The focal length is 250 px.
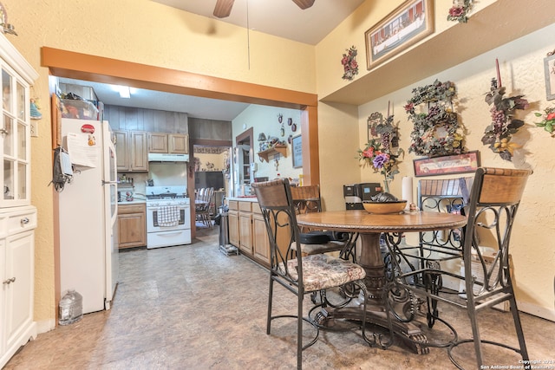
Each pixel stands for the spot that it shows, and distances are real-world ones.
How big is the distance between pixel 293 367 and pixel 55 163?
2149 millimetres

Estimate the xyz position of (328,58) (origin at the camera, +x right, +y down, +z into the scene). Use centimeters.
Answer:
(59, -147, 291)

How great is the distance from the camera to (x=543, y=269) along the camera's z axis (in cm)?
184

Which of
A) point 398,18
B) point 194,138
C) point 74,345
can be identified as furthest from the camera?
point 194,138

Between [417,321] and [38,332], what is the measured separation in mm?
2696

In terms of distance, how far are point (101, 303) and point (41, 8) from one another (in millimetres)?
2360

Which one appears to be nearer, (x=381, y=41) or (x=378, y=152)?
(x=381, y=41)

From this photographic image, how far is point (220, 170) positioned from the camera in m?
9.48

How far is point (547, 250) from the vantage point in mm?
1823

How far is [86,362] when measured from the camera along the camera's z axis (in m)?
1.47

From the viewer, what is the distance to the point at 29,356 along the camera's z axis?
1.53 m

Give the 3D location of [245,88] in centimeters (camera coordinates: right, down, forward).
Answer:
(-34, -102, 267)

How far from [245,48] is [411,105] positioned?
184cm

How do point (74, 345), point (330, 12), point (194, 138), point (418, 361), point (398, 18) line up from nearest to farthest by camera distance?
point (418, 361)
point (74, 345)
point (398, 18)
point (330, 12)
point (194, 138)

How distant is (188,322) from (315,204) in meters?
1.54

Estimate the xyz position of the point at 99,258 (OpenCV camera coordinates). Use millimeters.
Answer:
(-1482, 613, 2092)

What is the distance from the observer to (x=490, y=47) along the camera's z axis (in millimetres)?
2008

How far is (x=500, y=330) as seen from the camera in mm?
1654

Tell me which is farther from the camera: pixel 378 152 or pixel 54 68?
pixel 378 152

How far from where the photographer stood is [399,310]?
1.69m

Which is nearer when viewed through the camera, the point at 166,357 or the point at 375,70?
the point at 166,357

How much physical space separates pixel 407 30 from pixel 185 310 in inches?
115

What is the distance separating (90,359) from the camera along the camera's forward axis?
4.91ft
